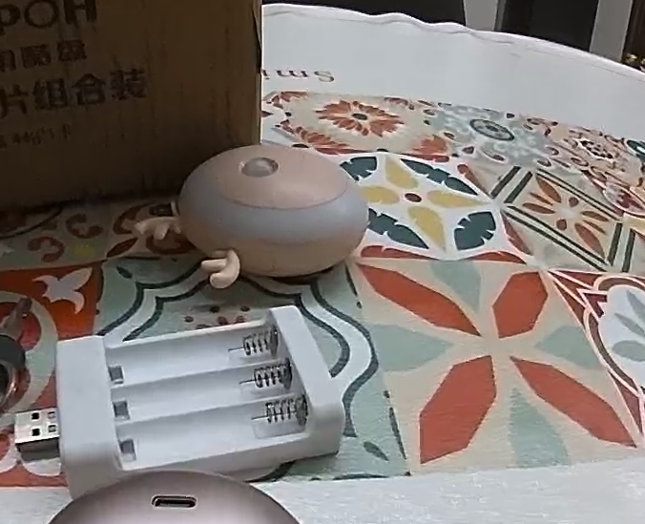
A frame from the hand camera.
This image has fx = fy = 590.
Prompt: What's farther from the viewpoint: the spot at [260, 438] or the spot at [406, 218]?
Response: the spot at [406, 218]

Prompt: Now determine: the spot at [306, 49] or the spot at [186, 70], which is farther from the camera?
Response: the spot at [306, 49]

Prompt: What depth does the camera see the spot at [590, 10] at?
Response: approx. 2.602 m

Prompt: Which of these two is further from the camera: the spot at [300, 66], the spot at [177, 485]?
Response: the spot at [300, 66]

Prompt: Using depth, how far is the spot at [177, 485] from the spot at [590, 10]?
Response: approx. 3.196 m

Prompt: Give the 3D distance separating the spot at [186, 70] and the spot at [260, 438].
Response: approx. 0.145 m

